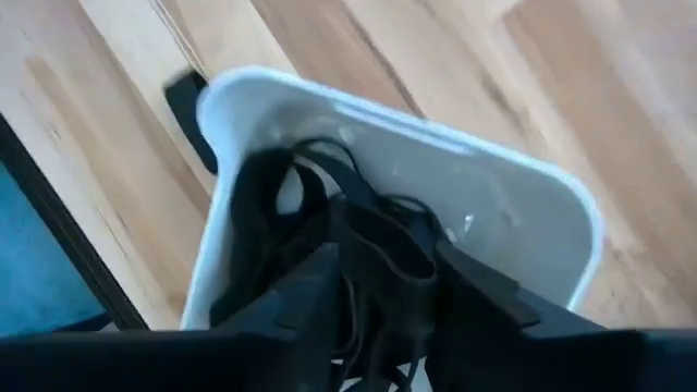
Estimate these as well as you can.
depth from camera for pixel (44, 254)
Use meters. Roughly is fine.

0.37 meters

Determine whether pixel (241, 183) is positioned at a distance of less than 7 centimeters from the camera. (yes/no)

no

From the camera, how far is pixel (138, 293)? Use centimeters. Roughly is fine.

24 centimeters

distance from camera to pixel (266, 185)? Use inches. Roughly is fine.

7 inches

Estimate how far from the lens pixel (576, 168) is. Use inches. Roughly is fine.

7 inches

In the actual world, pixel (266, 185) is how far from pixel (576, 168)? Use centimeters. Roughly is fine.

16 centimeters

